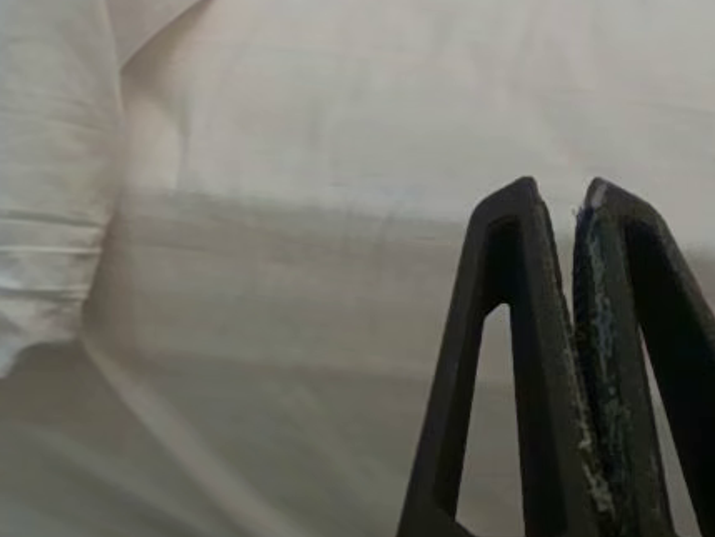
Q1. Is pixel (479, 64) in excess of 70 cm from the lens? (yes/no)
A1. no

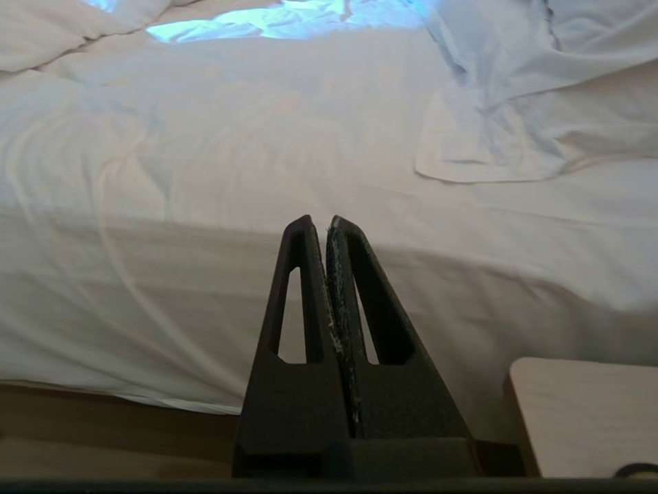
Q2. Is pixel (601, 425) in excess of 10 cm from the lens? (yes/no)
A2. yes

